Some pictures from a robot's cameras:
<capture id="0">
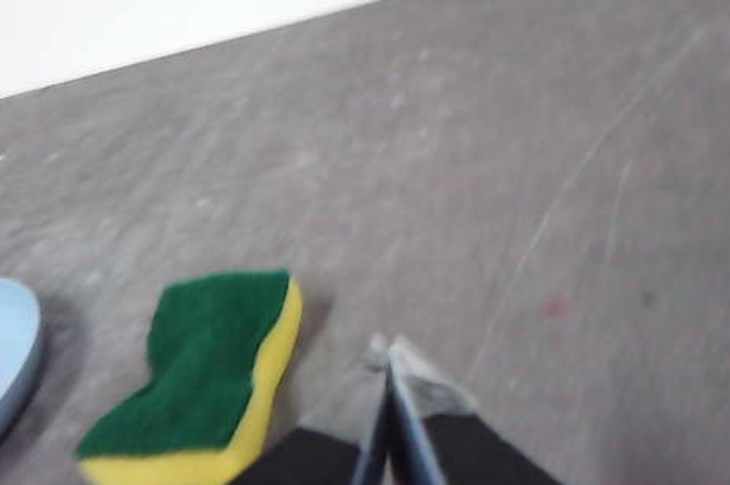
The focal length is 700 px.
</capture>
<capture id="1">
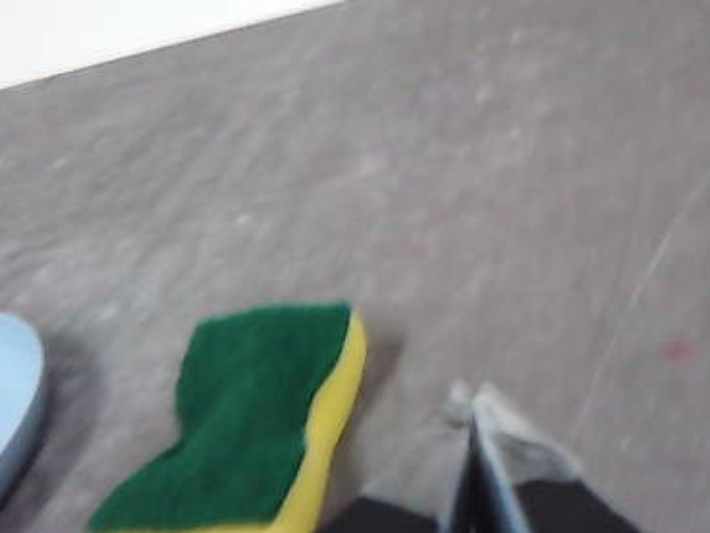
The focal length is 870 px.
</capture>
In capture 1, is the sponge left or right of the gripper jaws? left
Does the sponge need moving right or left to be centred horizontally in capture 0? right
